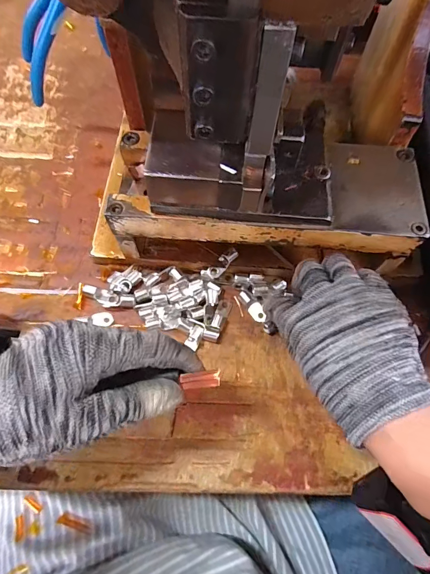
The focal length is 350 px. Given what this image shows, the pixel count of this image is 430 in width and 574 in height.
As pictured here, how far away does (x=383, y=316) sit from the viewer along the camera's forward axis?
0.22 m

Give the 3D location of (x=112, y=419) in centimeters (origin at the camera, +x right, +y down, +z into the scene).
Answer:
(-5.4, 6.9, 18.5)

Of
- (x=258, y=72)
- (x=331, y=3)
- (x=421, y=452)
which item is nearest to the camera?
(x=331, y=3)

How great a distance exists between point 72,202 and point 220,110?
9.78 inches

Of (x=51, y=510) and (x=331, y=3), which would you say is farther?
(x=51, y=510)

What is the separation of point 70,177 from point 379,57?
330mm

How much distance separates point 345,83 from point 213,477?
1.455 feet

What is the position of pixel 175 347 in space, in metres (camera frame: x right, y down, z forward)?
(-0.023, 0.035, 0.204)

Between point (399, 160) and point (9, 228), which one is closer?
point (399, 160)

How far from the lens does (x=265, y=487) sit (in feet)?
0.87

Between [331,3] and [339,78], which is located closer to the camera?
[331,3]

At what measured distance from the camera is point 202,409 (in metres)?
0.29

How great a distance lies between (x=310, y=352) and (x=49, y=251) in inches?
10.34

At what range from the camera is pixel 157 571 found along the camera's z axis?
0.34m

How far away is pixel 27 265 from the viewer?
33.7 cm

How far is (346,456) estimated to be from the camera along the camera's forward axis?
0.905 feet

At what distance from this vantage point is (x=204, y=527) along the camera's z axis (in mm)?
427

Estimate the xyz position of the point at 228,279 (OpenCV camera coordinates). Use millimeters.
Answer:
(13, -7, 334)

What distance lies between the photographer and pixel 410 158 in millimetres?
289

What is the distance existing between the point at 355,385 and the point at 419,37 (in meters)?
0.27

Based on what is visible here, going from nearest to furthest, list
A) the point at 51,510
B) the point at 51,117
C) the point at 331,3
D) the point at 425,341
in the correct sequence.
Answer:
the point at 331,3
the point at 425,341
the point at 51,510
the point at 51,117

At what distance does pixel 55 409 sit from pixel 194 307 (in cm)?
15.9

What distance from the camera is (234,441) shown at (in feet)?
0.91
